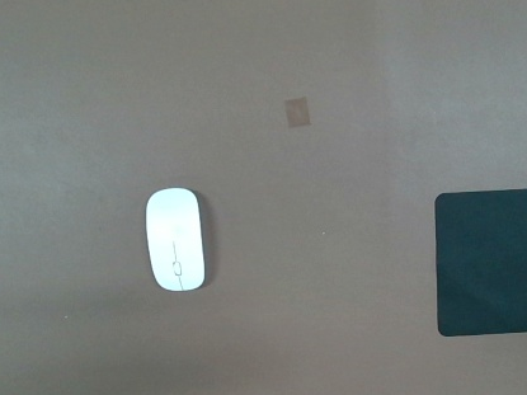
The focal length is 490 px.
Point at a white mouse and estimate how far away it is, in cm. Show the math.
Position in the image: (172, 210)
Opposite edges: (170, 188), (179, 289)
Size in pixels = √((179 − 170)² + (289 − 188)²) = 101 px
Physical size ≈ 11.1 cm
Depth = focal length × physical size / size in pixels = 490 × 11.1 / 101 = 53.9 cm
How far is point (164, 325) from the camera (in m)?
0.558
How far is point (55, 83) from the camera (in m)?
0.518
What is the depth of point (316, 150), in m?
0.530
